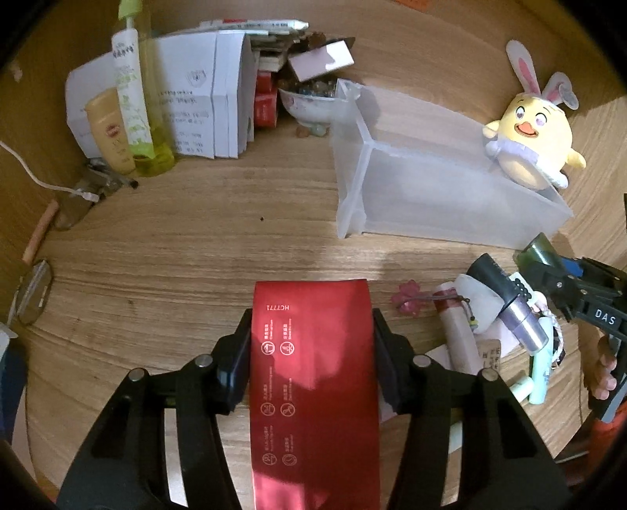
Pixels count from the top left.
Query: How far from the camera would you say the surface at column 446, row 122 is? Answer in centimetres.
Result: 23.5
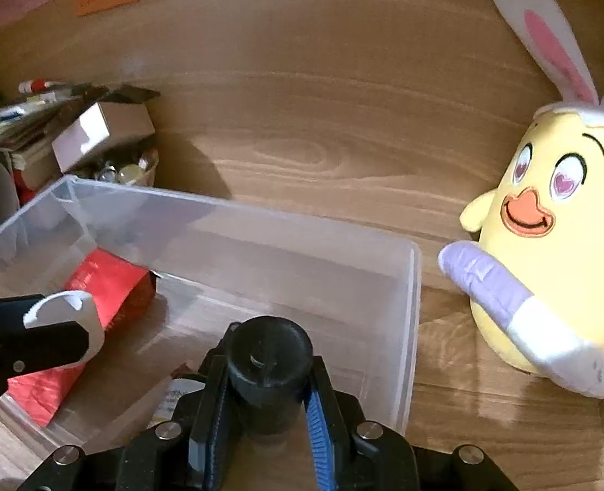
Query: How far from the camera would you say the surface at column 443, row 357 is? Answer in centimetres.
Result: 20.4
